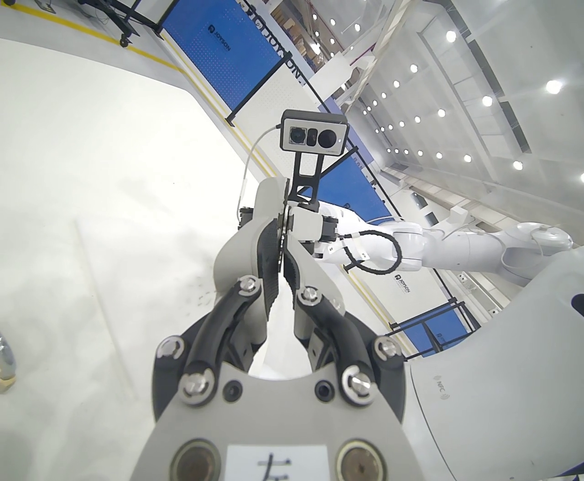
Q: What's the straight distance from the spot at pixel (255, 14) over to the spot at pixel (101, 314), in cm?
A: My estimate is 373.5 cm.
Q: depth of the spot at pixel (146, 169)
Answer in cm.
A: I'd say 35.1 cm.
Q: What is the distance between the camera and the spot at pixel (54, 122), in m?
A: Maybe 0.252 m.
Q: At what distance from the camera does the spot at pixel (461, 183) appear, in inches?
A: Roughly 243.4 in from the viewpoint.
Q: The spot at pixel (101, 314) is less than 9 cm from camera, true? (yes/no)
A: no
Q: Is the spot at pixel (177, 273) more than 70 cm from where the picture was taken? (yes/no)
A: no
